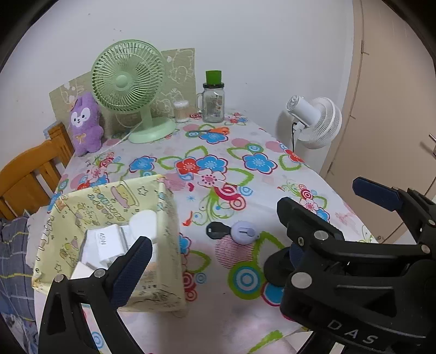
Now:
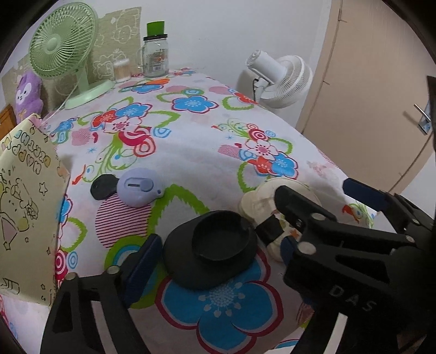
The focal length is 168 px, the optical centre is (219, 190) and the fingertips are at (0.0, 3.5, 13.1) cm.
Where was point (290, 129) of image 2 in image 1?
[325, 186]
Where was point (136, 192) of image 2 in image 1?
[245, 236]
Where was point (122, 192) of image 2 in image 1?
[235, 236]
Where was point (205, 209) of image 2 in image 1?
[282, 246]
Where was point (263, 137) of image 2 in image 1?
[309, 196]
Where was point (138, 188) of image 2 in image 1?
[246, 234]
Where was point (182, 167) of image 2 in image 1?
[268, 220]
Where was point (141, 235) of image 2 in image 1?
[250, 260]
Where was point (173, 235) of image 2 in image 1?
[268, 260]
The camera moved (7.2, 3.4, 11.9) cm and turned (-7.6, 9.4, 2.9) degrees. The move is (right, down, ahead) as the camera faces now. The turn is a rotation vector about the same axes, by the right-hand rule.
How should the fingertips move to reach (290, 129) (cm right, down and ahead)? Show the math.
Same point in image 1: (325, 186)
Lens distortion: too large to triangulate
Estimated depth ~ 24.2 cm
Right of the camera ~ 11.4 cm
Down from the camera ~ -9.8 cm
Offset = (right, down, depth) - fingertips = (11.4, -9.8, 24.2) - (0.0, 3.5, 13.1) = (11.4, -13.3, 11.1) cm
Is that point where the fingertips would close? no
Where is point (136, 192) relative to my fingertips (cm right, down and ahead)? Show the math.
Same point in image 1: (245, 236)
Lens distortion: too large to triangulate
Estimated depth ~ 13.1 cm
Right of the camera ~ -7.1 cm
Down from the camera ~ 0.2 cm
Offset = (right, down, depth) - fingertips = (-7.1, 0.2, 13.1) - (0.0, 3.5, 13.1) = (-7.1, -3.3, 0.0) cm
Is that point where the fingertips would close? no
